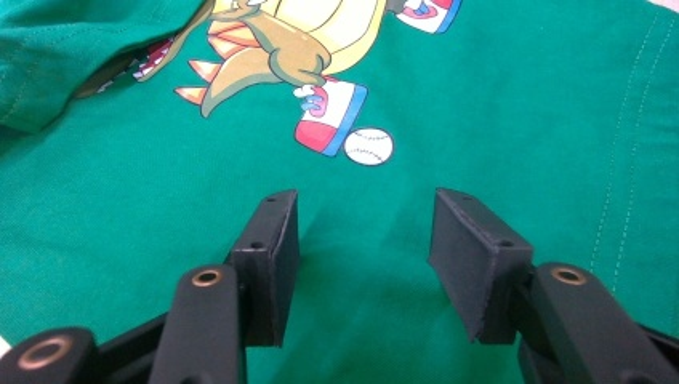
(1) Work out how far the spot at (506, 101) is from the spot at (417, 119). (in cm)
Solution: Roughly 4.2 centimeters.
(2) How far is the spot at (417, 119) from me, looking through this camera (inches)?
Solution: Roughly 5.6 inches.
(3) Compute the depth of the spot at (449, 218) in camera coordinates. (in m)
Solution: Roughly 0.089 meters.
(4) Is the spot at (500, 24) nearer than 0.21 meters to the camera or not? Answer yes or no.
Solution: Yes.
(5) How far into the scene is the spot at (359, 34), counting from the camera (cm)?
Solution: Roughly 16.9 centimeters.
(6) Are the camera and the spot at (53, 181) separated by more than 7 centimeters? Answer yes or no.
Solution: Yes.
